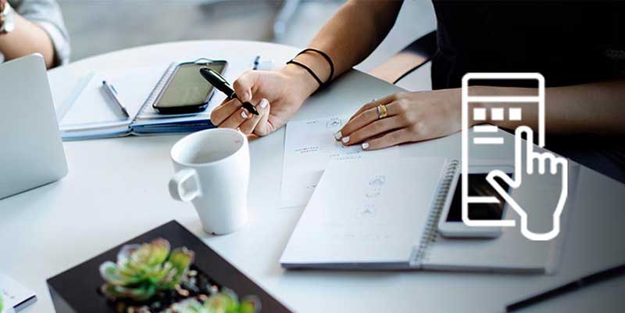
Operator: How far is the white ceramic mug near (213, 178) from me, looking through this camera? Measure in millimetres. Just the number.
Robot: 1043
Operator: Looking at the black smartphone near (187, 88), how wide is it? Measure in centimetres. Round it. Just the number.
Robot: 7
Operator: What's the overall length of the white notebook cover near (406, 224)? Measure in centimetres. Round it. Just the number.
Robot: 28
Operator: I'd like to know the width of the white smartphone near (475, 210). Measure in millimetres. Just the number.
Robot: 69
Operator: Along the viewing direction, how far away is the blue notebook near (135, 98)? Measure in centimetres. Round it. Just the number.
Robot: 141
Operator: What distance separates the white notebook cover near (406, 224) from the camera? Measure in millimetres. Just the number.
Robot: 1050
